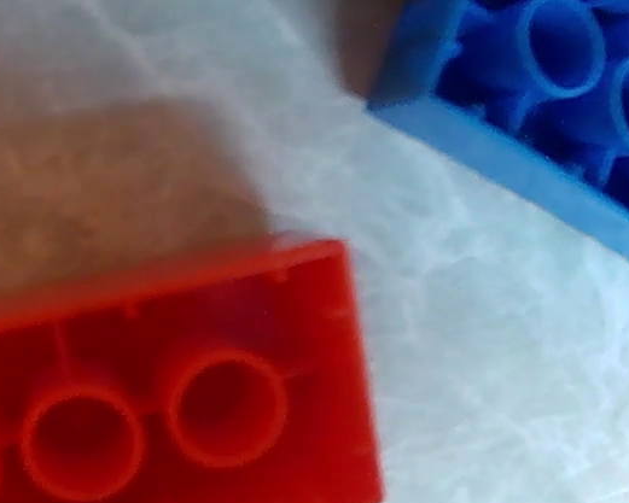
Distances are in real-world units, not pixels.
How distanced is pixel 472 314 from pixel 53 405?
63 millimetres

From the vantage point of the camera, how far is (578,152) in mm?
105

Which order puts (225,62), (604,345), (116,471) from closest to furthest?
(116,471), (225,62), (604,345)

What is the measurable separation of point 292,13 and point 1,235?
0.161 ft

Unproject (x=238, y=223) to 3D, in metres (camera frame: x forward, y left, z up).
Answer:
(0.108, 0.010, 0.004)

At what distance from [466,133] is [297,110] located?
2.5cm

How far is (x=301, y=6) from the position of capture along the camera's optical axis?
4.26 inches

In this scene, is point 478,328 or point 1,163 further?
point 478,328

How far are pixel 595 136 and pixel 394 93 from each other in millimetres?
28

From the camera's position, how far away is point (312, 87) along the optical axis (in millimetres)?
110

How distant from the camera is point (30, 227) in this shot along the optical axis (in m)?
0.099

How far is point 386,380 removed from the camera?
0.117 m

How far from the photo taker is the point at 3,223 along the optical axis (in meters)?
0.098

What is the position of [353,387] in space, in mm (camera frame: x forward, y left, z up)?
(91, -5, -15)

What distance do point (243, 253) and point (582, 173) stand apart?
4.9 centimetres

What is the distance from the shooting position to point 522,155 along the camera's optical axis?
0.095m

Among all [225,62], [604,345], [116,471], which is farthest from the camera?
[604,345]

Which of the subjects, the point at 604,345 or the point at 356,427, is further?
the point at 604,345

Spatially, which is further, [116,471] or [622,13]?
[622,13]

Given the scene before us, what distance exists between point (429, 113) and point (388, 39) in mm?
22

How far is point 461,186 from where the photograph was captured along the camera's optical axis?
0.118 m

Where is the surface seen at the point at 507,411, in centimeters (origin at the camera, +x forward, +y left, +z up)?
(12.4, -3.1, -2.5)

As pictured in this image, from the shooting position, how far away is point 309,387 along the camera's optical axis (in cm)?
9.2
